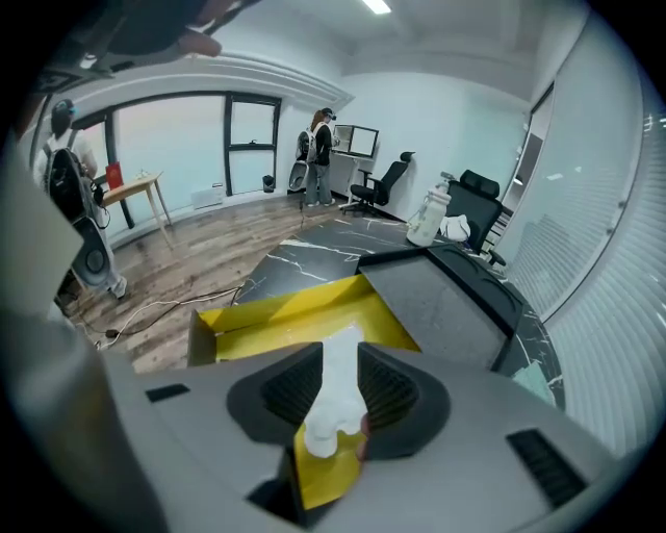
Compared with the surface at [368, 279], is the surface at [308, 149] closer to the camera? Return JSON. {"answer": false}
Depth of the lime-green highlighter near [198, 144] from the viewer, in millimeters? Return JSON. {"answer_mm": null}
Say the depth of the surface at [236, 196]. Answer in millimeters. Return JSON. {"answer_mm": 2315}
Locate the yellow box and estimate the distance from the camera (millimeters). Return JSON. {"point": [276, 311], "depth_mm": 189}
